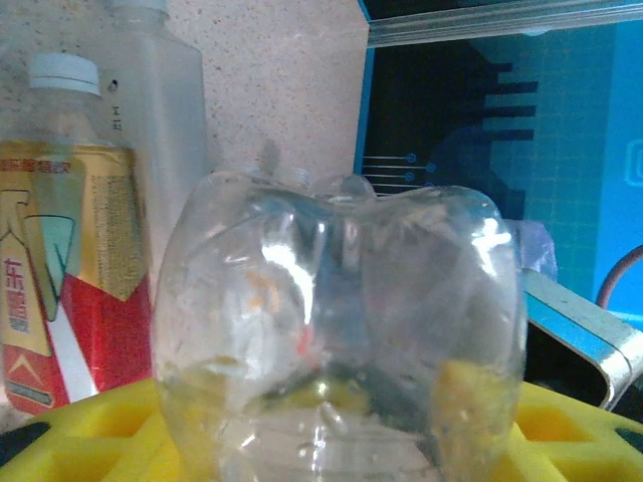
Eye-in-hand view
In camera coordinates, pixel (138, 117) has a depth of 228 millimeters.
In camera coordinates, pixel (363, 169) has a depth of 796 millimeters.
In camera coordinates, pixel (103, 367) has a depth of 197 millimeters.
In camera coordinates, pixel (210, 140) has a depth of 355 millimeters.
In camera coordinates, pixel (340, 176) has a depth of 665 millimeters.
